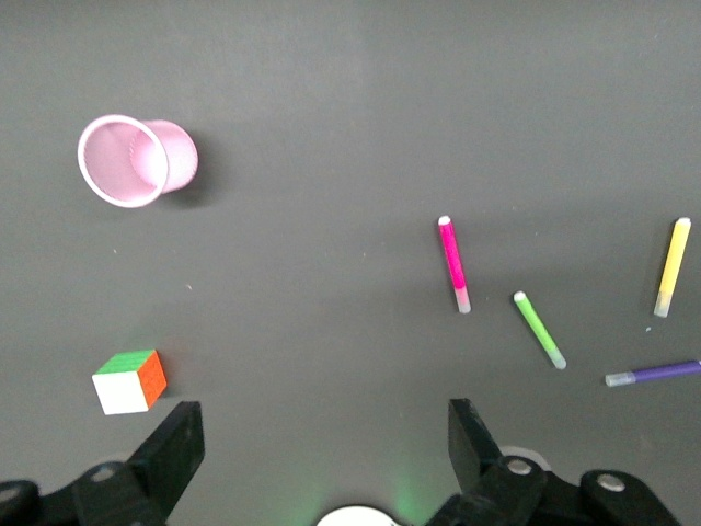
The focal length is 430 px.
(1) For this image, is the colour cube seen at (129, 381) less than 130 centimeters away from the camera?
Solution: yep
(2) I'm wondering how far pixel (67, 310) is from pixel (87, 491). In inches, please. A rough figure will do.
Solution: ~23 inches
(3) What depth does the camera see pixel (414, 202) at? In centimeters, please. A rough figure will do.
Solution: ~53 centimeters
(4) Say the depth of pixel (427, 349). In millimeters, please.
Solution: ~595 millimeters
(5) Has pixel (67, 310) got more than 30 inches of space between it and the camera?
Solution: nope
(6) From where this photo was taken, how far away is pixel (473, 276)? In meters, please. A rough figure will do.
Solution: ~0.56 meters
